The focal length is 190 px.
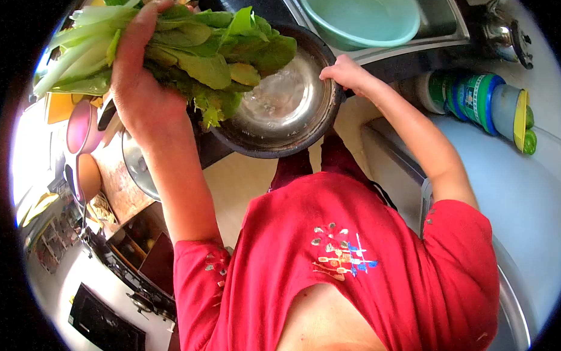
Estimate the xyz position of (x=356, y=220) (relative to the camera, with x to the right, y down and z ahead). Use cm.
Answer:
(9.0, 5.4, 20.4)

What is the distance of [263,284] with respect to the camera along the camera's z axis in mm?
174

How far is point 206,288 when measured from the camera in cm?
17.7

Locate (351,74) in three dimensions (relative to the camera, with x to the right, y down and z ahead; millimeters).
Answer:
(119, -177, 268)

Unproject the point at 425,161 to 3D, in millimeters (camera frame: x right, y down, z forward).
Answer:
(229, -24, 227)

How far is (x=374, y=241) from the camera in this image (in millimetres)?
173

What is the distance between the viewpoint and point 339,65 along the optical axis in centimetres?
27.7

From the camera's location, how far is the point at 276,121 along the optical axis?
0.416 meters

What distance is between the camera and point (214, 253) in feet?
0.704

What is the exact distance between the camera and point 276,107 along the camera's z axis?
0.414 meters

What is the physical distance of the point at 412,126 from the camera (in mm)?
229

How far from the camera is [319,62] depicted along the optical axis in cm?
32.8
